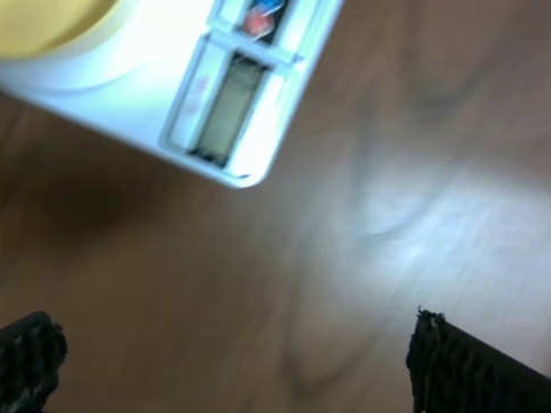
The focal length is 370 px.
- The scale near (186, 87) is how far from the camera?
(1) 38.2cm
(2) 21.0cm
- (2) 21.0cm
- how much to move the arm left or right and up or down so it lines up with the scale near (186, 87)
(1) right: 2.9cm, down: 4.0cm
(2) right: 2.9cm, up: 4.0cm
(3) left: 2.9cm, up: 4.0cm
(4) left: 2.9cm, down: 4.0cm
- (3) left: 2.9cm, up: 4.0cm
